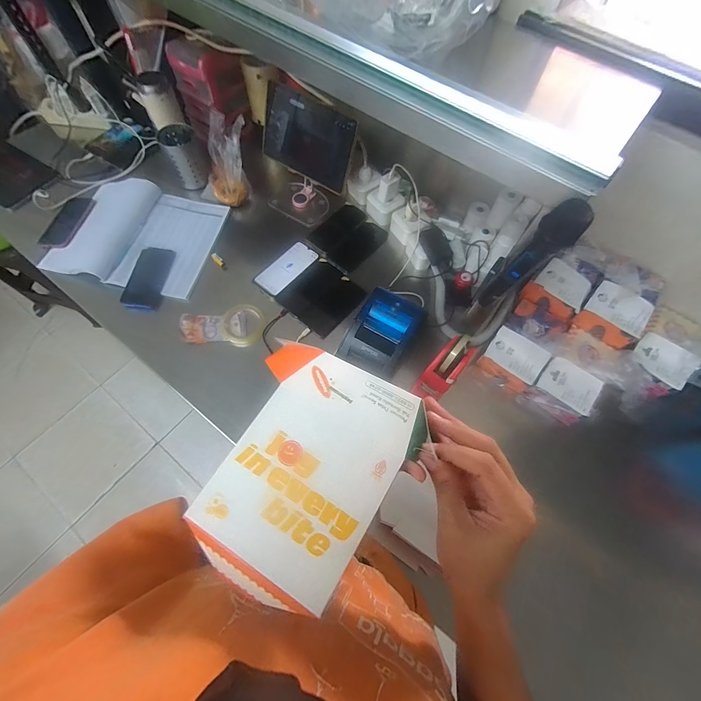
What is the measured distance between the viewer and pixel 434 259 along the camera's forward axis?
2.530 feet

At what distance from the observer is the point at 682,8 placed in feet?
1.563

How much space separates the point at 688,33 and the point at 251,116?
3.122ft

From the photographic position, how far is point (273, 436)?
9.53 inches

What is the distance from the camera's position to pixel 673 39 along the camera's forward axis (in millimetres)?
500

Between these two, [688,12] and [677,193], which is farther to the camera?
[677,193]

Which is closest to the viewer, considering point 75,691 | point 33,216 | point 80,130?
point 75,691

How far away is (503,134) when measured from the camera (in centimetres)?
43.7

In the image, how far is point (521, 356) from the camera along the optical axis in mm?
674

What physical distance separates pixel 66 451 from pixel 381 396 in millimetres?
1518

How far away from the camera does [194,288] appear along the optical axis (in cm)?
78.9

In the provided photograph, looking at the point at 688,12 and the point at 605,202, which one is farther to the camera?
the point at 605,202

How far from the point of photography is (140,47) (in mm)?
820

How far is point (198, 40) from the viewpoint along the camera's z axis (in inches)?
32.21

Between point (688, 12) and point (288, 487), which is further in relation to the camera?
point (688, 12)

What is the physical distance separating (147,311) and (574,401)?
3.047 feet

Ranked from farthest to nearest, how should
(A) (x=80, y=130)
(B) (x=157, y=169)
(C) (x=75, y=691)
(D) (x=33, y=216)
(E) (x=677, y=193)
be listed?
(B) (x=157, y=169) → (A) (x=80, y=130) → (D) (x=33, y=216) → (E) (x=677, y=193) → (C) (x=75, y=691)

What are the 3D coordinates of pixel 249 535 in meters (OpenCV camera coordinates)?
(-0.066, 0.121, 0.215)

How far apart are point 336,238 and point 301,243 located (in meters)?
0.097

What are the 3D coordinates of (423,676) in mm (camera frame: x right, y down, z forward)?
(54, 241, 245)

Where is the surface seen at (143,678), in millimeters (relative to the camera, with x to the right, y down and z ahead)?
(-112, 178, 179)

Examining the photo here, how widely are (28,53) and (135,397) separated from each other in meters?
1.279

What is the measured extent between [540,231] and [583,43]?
1.334 ft
